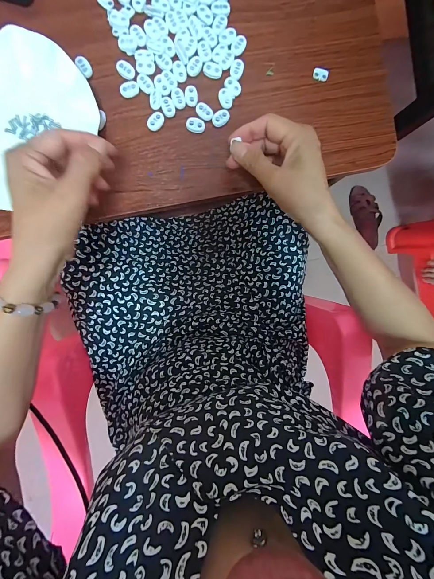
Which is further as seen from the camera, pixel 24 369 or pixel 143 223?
pixel 143 223

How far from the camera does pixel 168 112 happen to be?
0.302m

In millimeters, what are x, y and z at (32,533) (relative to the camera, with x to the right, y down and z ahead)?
(-160, 211, 215)

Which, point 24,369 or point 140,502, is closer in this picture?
point 140,502

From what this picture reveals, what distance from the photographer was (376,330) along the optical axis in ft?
1.116

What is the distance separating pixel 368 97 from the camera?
0.321 metres

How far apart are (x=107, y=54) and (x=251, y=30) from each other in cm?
17.7

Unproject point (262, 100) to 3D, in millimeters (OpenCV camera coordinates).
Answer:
(57, -239, 315)

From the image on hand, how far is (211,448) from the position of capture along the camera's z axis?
21.9cm

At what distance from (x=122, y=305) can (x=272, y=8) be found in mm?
446

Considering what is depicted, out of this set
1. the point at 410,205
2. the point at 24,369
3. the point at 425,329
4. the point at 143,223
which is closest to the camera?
the point at 24,369

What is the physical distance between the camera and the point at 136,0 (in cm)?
29.3

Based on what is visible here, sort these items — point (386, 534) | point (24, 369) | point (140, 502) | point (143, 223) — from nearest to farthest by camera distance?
point (386, 534), point (140, 502), point (24, 369), point (143, 223)

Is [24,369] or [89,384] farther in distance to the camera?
[89,384]

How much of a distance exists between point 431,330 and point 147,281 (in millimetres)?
411

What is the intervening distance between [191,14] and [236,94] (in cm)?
10.5

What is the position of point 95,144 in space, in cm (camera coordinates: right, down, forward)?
(-10.7, -12.9, 22.1)

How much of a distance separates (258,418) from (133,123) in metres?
0.358

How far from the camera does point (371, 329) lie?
1.133 ft

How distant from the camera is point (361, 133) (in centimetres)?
32.0

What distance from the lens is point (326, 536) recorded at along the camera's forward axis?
0.165m

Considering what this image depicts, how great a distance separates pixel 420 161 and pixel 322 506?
4.023ft

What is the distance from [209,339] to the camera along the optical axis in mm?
424
